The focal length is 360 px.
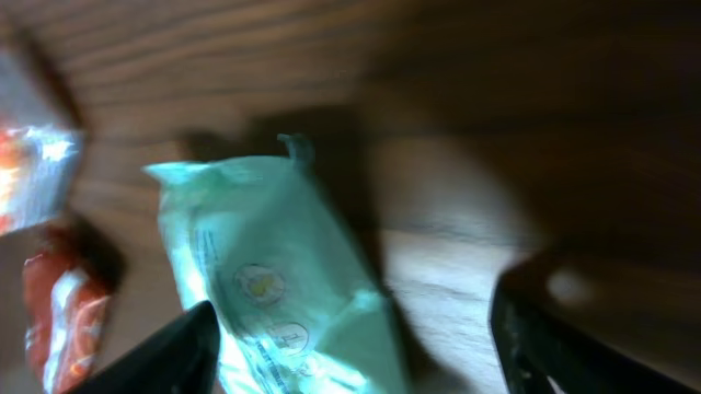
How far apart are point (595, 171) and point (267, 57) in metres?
0.087

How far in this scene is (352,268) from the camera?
0.106m

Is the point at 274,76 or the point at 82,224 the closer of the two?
the point at 274,76

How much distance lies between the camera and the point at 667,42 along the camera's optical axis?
64 mm

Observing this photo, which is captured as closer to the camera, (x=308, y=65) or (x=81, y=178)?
(x=308, y=65)

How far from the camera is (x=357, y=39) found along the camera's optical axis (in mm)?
89

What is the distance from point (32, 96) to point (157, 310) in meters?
0.111

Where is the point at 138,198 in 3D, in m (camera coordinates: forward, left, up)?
(0.152, 0.090, -0.001)

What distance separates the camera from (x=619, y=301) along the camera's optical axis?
0.265 feet

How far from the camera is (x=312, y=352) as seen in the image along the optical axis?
0.330ft

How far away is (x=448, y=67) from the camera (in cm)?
8.2

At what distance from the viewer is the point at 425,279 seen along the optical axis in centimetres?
10.2

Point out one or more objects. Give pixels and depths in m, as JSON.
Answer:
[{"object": "pack", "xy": [263, 273], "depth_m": 0.099}]

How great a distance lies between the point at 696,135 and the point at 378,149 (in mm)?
64

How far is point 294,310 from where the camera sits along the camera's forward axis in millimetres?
100

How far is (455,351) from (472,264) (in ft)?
0.099

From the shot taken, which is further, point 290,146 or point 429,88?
point 290,146

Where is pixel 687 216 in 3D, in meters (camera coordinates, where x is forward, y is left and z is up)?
(0.071, -0.068, -0.004)
